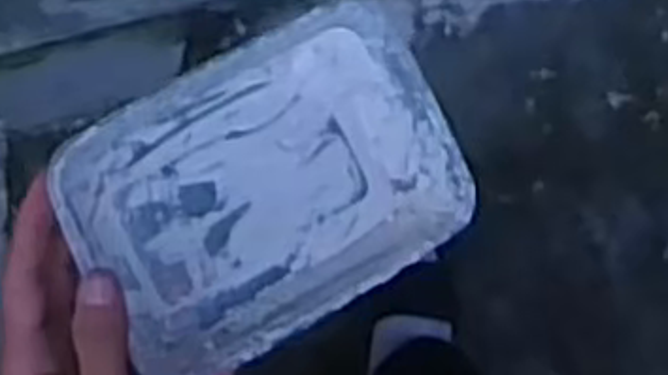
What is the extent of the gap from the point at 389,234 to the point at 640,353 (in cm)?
116.6

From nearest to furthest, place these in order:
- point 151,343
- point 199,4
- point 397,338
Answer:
point 151,343 < point 199,4 < point 397,338

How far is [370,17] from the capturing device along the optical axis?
1.903 ft

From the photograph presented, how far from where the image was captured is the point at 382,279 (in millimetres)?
560

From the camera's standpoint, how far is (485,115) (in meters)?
1.687

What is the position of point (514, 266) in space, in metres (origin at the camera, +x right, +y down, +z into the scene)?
(0.234, 0.103, 1.708)

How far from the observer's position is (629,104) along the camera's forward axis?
1.718 metres

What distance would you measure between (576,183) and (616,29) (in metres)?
0.209

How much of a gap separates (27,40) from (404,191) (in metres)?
0.572

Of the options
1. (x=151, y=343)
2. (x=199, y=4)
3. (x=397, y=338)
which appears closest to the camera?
(x=151, y=343)

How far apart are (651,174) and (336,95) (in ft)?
3.948

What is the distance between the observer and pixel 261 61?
0.565 meters

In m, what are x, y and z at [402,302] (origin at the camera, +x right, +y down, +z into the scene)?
(0.086, 0.143, 1.632)

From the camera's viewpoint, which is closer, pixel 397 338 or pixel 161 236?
pixel 161 236

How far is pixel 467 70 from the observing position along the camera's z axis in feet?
5.501

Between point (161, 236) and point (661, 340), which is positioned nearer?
point (161, 236)

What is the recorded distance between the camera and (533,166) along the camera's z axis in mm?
1698

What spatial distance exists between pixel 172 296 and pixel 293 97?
106 mm

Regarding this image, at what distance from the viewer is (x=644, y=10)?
171.5cm

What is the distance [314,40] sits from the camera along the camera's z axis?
58.8 cm

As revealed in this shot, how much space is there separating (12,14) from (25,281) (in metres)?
0.604

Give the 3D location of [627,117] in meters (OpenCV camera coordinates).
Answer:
(0.383, -0.091, 1.718)

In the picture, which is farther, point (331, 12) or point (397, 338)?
point (397, 338)
